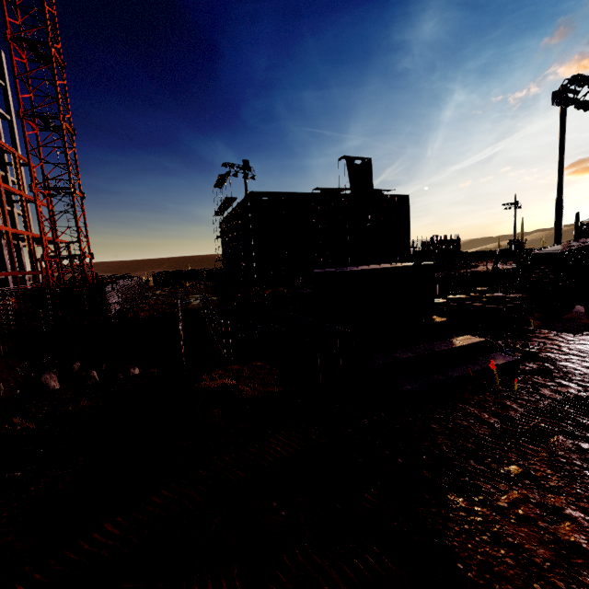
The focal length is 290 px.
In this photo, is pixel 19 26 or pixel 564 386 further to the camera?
pixel 19 26

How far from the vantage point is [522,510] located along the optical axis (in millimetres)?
3873

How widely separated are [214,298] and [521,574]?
94.1 ft

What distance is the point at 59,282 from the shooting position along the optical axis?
24.6 metres

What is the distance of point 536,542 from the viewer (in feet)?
11.3

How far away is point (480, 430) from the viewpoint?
5.62 metres

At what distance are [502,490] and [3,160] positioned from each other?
51.9 m

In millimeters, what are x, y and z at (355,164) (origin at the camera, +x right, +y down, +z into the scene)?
(7864, -16734, 37844)

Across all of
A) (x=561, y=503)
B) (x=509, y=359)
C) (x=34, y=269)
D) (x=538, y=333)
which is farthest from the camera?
(x=34, y=269)

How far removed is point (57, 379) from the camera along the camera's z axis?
16.7 meters

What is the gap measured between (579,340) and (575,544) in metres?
9.64

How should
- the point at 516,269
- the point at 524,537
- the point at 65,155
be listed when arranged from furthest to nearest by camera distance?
1. the point at 516,269
2. the point at 65,155
3. the point at 524,537

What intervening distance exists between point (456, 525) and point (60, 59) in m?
35.3

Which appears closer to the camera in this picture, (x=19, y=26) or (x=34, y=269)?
(x=19, y=26)

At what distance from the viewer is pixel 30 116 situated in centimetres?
2102

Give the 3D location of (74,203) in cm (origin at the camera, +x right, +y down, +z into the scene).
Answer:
(-1673, -688, 2236)

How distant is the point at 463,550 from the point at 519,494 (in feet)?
4.59

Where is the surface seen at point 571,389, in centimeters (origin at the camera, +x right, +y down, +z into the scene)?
(651, 224, 691)

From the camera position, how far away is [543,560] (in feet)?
10.7

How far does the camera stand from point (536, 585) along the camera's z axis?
3012mm

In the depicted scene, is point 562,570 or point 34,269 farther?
point 34,269

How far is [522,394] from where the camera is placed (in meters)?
6.85

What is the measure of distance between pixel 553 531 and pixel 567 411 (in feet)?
11.0
